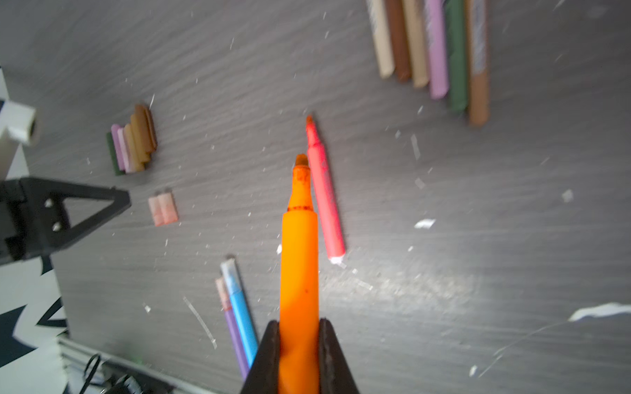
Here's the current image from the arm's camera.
1. Any idea how far the spot at (340, 24) is from the spot at (283, 79)? Use centimetres. Tell me briefly.
I'd say 6.4 centimetres.
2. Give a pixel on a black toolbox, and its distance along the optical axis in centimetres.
I can't tell, because I don't see any black toolbox.
3. I'm trying to figure out how much farther back the spot at (381, 391) is than the spot at (538, 384). Any idea? Use centimetres. Tell me briefly.
4.9 centimetres.
